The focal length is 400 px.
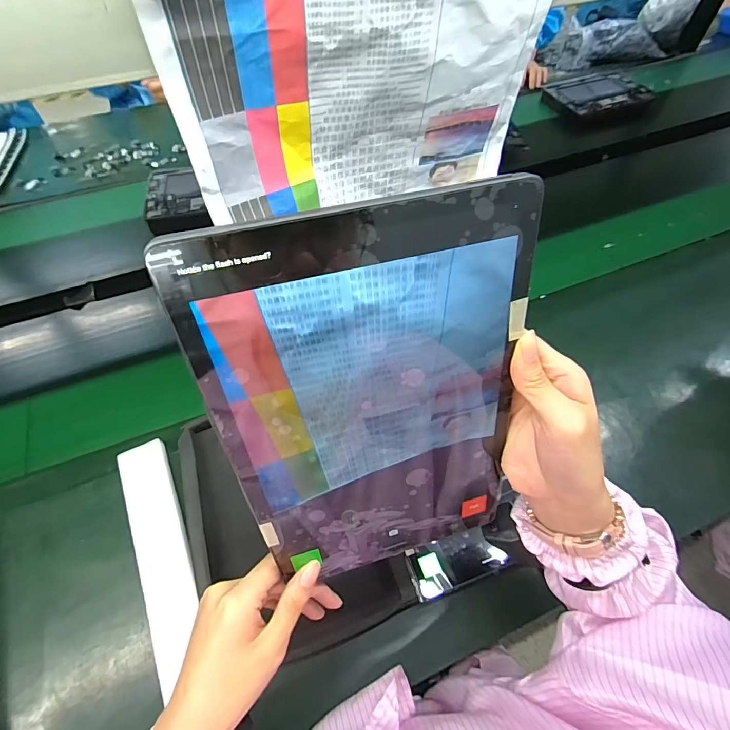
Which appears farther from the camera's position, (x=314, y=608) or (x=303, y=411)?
(x=314, y=608)

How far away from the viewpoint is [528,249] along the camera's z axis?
7.29 inches

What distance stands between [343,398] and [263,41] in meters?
0.237

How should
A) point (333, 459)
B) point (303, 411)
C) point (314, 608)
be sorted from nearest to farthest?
point (303, 411)
point (333, 459)
point (314, 608)

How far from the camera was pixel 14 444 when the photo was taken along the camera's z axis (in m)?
0.546

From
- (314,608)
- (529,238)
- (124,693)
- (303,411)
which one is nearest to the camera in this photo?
(529,238)

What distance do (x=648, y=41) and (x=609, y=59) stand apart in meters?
0.175

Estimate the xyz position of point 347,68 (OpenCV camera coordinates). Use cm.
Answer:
(-1.2, -21.5, 28.6)

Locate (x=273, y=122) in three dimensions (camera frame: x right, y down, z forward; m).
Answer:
(-0.069, -0.184, 0.300)

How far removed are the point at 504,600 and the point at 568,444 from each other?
1.114 ft

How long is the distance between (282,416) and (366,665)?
0.371 metres

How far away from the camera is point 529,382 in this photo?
217 millimetres

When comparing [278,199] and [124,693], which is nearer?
[278,199]

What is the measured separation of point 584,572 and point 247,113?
395 millimetres

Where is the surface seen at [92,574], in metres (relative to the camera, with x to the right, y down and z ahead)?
(-0.310, 0.238, 0.448)

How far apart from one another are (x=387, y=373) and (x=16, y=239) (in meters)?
1.020

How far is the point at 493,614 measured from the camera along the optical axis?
0.455m

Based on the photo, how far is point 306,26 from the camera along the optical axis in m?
0.255

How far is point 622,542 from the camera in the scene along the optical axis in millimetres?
254

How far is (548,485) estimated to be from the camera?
0.766ft

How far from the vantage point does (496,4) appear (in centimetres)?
28.7

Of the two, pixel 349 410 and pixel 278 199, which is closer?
pixel 349 410

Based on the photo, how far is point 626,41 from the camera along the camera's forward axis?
51.71 inches
